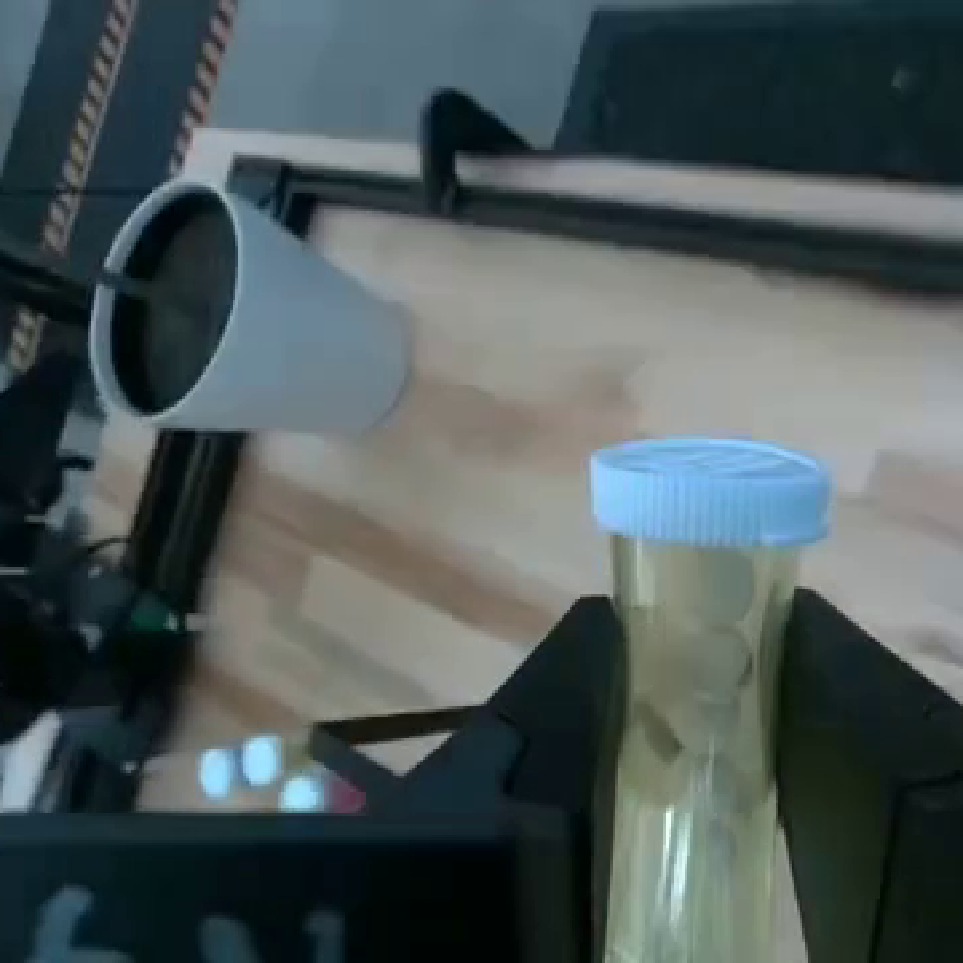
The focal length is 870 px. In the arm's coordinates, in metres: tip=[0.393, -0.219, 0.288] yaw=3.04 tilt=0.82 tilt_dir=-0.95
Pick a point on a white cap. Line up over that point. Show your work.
White cap: pixel (707, 493)
Where the gripper would land: (670, 632)
Error right in the image ≈ 0.015 m
Error up in the image ≈ 0.013 m
Image right, in the arm's axes = (cos(yaw), sin(yaw)) = (cos(3.04), sin(3.04)) = (-0.995, 0.101)
Image up, in the arm's axes = (-sin(yaw), cos(yaw)) = (-0.101, -0.995)
Move = error right * image right + error up * image up = 0.015 * (-0.995, 0.101) + 0.013 * (-0.101, -0.995) = (-0.016, -0.011) m
New position = tip + move = (0.393, -0.219) + (-0.016, -0.011) = (0.377, -0.230) m
Length of the move = sqrt((-0.016)^2 + (-0.011)^2) = 0.019 m
Already lined up (within 0.02 m)? 0.019 < 0.02, so yes
